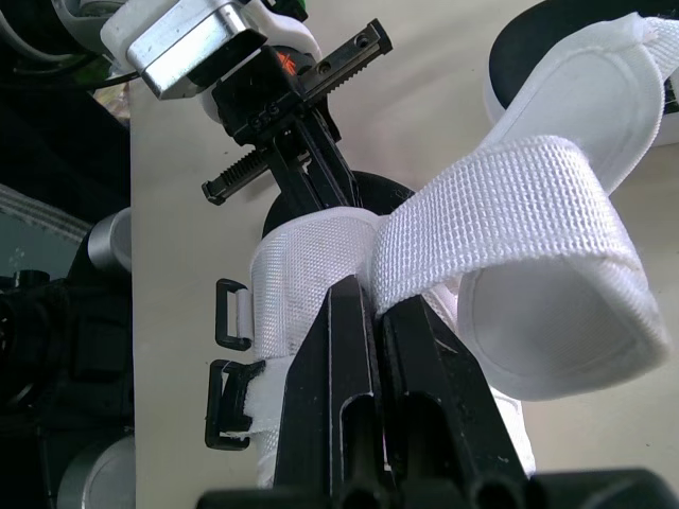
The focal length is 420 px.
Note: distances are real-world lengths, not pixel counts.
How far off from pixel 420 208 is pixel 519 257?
2.2cm

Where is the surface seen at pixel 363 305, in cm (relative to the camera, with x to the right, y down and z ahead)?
(0.4, 0.9, 7.6)

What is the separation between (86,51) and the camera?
0.808 ft

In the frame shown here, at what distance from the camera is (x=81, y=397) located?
32.5 cm

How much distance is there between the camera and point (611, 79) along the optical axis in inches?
4.77

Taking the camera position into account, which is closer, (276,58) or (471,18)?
(276,58)

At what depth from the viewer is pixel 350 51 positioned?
0.179 metres

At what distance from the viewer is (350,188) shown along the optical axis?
0.187m

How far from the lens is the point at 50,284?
34.5 centimetres

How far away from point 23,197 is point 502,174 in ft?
2.748

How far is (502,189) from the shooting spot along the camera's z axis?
0.233ft

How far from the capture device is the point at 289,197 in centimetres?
18.7

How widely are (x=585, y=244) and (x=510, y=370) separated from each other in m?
0.056

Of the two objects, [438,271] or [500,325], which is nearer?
[438,271]

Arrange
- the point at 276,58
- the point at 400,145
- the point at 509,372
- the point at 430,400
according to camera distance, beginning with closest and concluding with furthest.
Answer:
the point at 430,400 → the point at 509,372 → the point at 276,58 → the point at 400,145

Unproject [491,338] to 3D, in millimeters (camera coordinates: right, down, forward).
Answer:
(40, 22, 111)

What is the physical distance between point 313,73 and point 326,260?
0.098m

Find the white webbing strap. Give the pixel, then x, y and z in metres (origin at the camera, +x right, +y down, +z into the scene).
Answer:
(500, 200), at (0.027, -0.009, 0.070)
